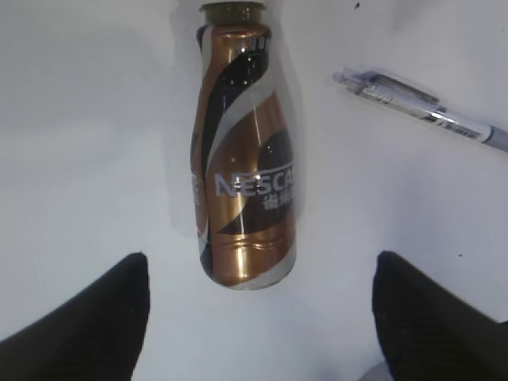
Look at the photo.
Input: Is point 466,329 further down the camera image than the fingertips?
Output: yes
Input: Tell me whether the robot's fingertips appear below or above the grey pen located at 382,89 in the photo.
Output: below
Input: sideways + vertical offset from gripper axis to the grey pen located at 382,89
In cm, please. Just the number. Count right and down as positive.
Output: (7.0, -3.9)
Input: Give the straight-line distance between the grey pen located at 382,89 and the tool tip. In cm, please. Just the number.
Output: 15.1
